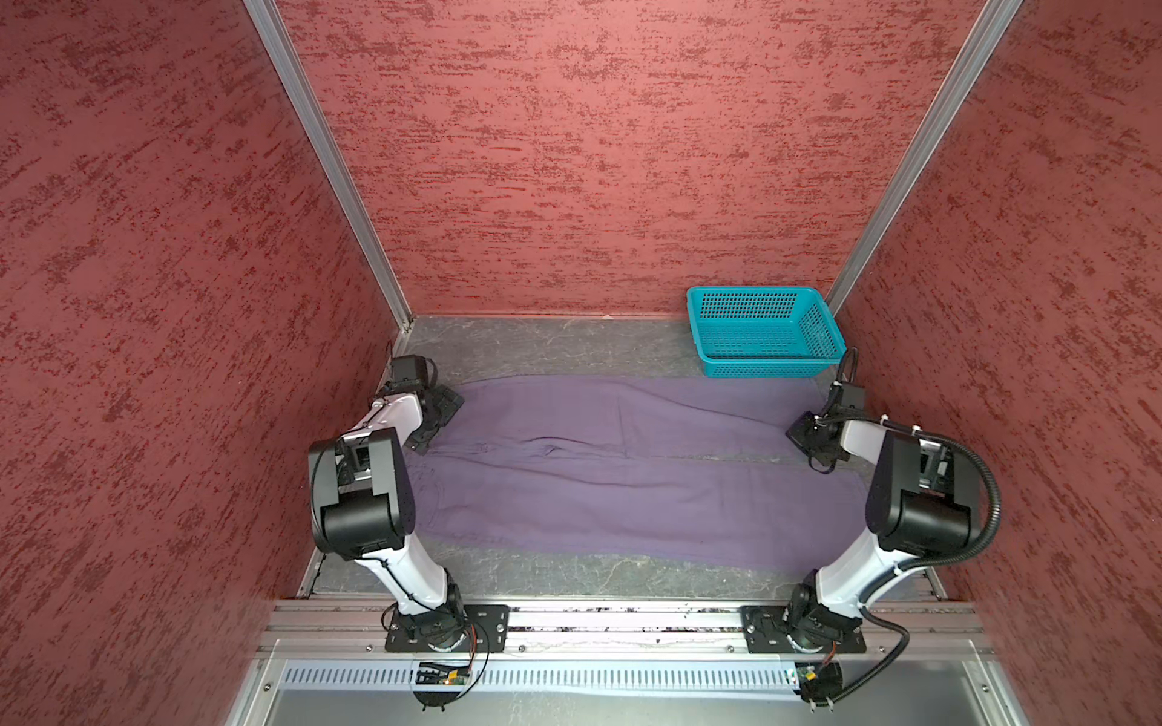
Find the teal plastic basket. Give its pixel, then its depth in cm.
(750, 331), 120.8 cm
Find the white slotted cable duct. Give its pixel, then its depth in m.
(494, 677), 0.715 m
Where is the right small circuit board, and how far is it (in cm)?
(816, 680), 71.5 cm
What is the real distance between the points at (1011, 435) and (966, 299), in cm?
25.1
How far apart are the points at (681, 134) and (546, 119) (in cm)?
26.7
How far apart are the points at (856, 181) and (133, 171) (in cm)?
122.8
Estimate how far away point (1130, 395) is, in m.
0.554
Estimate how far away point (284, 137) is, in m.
0.796
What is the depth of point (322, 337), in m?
0.905
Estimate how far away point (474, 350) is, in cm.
116.8
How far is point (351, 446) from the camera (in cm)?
52.2
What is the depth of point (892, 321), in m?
1.004
